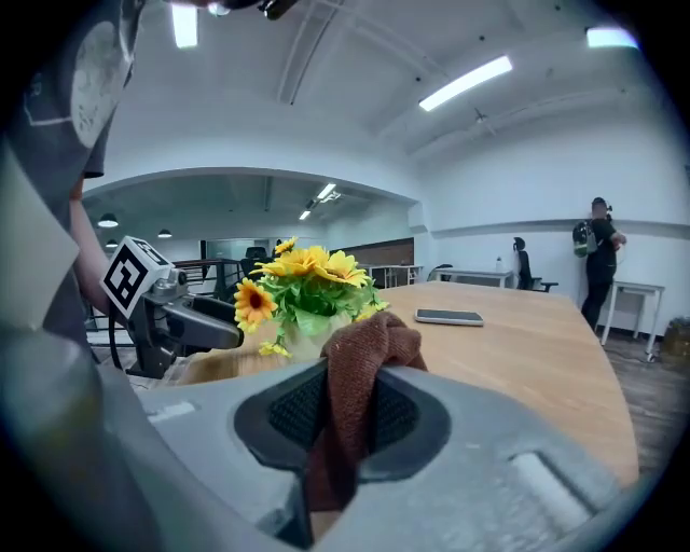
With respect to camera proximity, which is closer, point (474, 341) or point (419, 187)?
point (474, 341)

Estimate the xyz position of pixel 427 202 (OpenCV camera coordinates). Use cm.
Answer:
(171.7, -159.3, 311.4)

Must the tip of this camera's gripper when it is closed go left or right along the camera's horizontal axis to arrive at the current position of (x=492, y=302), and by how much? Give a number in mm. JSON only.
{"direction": "right", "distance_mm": 553}

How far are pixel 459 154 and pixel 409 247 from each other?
2283 mm

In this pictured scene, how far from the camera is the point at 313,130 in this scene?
6.370 ft

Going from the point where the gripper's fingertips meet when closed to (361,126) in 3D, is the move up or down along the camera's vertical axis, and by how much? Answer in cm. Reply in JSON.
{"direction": "up", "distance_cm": 276.0}

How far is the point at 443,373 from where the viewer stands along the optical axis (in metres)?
0.20

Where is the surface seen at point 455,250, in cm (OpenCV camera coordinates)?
(211.8, -50.2, 283.1)

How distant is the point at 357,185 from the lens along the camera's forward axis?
2.48m

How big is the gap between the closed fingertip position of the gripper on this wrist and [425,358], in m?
0.21

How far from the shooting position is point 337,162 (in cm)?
218.7

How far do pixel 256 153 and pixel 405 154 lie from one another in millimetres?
2902

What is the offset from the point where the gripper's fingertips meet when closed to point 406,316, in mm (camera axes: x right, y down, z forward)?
(174, 60, 329)

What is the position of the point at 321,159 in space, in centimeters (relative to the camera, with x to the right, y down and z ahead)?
(-37.6, -171.5, 206.2)

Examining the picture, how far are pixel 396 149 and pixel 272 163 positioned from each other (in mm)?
2466

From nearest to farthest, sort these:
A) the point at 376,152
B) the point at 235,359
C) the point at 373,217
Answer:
the point at 235,359 < the point at 376,152 < the point at 373,217

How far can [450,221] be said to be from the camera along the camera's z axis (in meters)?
2.76

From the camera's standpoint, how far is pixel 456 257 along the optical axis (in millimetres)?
2823

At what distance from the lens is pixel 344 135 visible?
7.176ft

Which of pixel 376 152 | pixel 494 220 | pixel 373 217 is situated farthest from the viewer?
pixel 373 217

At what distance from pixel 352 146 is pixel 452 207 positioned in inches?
84.54

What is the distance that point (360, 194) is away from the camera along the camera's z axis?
454.1 cm

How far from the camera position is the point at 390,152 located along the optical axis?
2678 millimetres

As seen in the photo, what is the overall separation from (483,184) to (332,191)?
3.52 metres

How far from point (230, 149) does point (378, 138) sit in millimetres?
2541

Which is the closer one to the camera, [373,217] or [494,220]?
[494,220]

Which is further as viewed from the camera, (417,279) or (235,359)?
(417,279)
